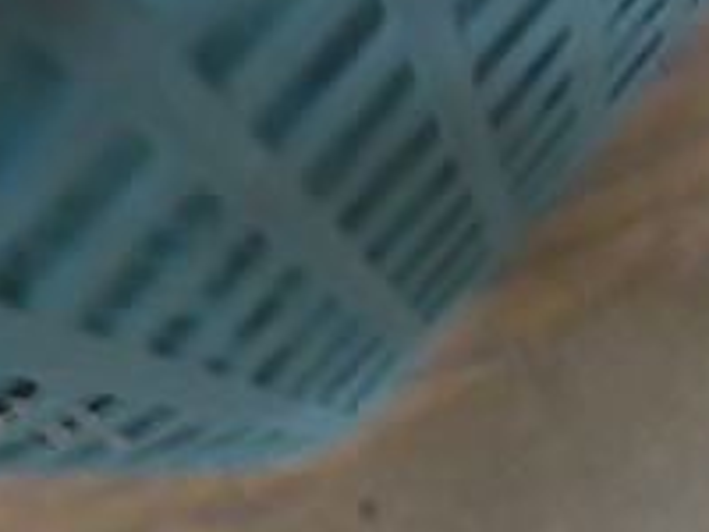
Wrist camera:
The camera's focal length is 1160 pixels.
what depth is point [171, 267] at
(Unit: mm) 172 mm
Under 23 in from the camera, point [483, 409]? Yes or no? yes
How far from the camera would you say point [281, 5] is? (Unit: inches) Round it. 6 in
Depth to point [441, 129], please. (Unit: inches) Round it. 9 in
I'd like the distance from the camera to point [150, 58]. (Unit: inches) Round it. 5 in
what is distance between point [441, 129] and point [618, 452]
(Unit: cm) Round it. 14 cm
